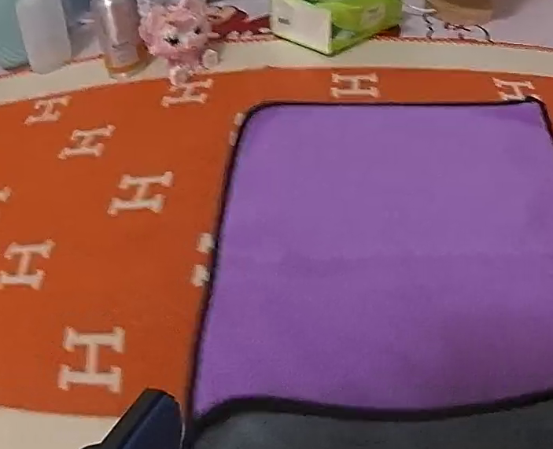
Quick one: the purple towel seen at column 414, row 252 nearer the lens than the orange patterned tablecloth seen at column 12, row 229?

yes

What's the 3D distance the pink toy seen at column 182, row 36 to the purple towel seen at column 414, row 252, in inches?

Measured point to point, the pink toy seen at column 182, row 36 and the purple towel seen at column 414, row 252 are 13.1 in apart.

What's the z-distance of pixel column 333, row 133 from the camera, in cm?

The z-distance from the camera to pixel column 333, row 133 is 41.4 cm.

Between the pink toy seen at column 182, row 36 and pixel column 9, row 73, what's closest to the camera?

Comparing the pink toy seen at column 182, row 36 with pixel column 9, row 73, the nearer to the camera is the pink toy seen at column 182, row 36.

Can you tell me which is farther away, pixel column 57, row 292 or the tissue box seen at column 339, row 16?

Comparing the tissue box seen at column 339, row 16 and pixel column 57, row 292, the more distant object is the tissue box seen at column 339, row 16.

